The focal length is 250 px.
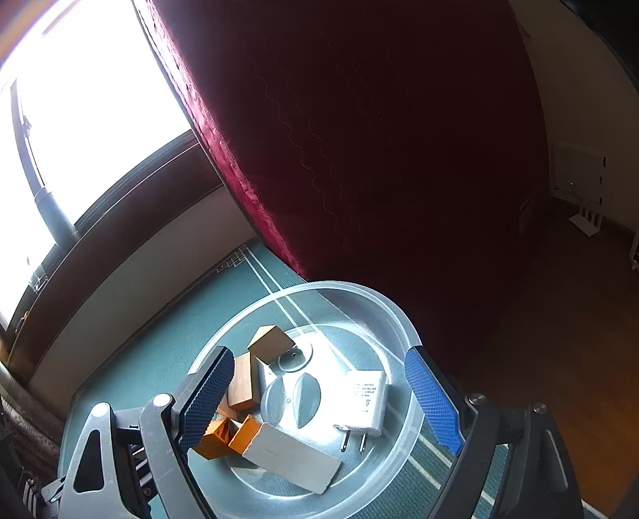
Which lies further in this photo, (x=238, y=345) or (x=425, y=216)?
(x=425, y=216)

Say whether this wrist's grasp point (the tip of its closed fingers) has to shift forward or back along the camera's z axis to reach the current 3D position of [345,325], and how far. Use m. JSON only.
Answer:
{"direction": "forward", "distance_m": 0.104}

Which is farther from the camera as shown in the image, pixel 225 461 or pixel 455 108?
pixel 455 108

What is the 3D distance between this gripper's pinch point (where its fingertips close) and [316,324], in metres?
0.121

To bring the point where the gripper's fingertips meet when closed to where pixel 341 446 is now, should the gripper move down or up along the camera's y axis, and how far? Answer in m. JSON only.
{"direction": "down", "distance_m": 0.077}

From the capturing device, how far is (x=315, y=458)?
0.131m

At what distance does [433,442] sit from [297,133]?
1.053 feet

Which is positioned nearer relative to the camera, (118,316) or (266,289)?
(266,289)

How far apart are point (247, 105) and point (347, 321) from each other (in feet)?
0.858

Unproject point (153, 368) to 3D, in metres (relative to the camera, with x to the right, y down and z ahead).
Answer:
(-0.281, 0.147, 0.322)

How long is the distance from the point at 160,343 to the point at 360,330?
0.373 m

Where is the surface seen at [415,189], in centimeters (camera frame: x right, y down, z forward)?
(14.8, -14.4, 35.0)

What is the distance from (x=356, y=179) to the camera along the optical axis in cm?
30.4

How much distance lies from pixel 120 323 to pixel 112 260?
0.536ft

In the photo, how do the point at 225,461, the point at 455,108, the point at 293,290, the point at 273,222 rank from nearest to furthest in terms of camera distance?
1. the point at 225,461
2. the point at 293,290
3. the point at 273,222
4. the point at 455,108

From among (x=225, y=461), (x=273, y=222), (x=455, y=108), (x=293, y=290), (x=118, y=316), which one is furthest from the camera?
(x=118, y=316)

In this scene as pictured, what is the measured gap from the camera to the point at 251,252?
483mm

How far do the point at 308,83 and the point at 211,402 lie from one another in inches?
12.60

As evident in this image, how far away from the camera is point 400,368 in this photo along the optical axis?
169mm

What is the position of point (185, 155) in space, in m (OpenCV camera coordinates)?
(-0.279, -0.257, 0.403)

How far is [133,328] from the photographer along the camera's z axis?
0.474m

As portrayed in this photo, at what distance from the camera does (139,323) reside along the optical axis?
0.481 metres

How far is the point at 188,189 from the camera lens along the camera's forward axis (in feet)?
1.427

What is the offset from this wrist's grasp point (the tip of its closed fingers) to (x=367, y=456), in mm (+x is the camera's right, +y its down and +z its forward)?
(29, 79, 1)

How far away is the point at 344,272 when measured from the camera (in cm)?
35.2

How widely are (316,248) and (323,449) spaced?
24.2 cm

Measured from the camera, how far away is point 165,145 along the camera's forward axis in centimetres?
46.8
